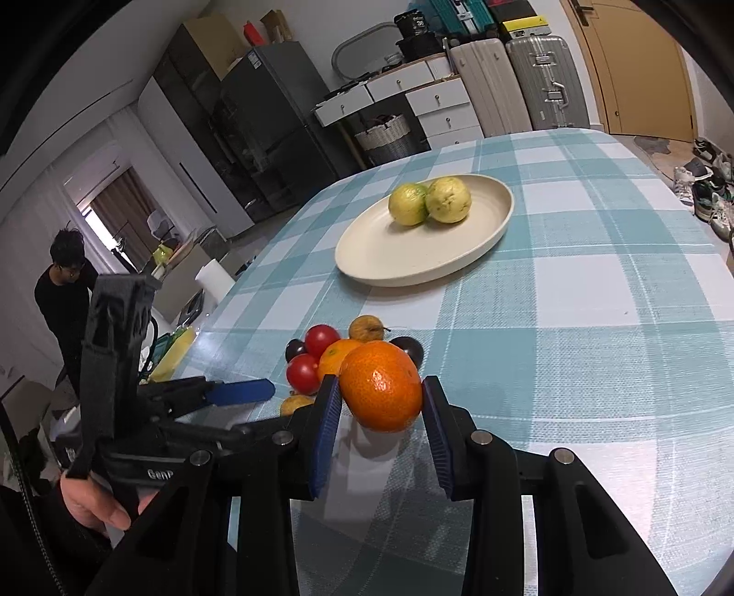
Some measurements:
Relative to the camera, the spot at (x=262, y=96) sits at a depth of 153cm.
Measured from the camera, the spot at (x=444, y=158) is 50cm away.
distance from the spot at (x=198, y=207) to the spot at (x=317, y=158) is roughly 215cm
